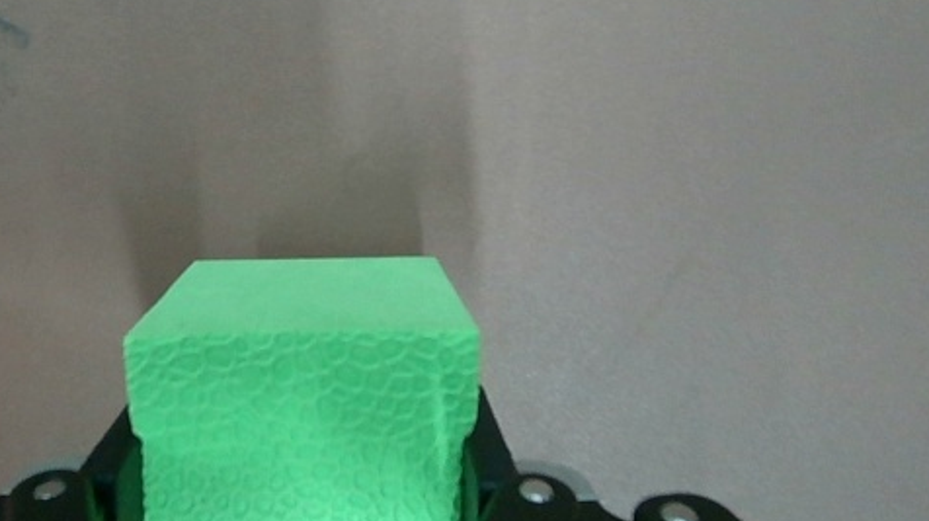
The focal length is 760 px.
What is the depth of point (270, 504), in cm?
13.1
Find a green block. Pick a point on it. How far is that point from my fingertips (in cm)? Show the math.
Where the fingertips would meet: at (312, 452), depth ≈ 16.4 cm
Green block: at (303, 391), depth ≈ 13.0 cm
Forward = object depth − fingertip depth = 13.0 − 16.4 = -3.4 cm
Right of the fingertips ≈ 0.1 cm
Down from the fingertips ≈ -2.4 cm
Distance = √(forward² + right² + down²) = √((-3.4)² + 0.1² + (-2.4)²) = 4.2 cm
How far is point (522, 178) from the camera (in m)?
0.20
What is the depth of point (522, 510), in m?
0.11
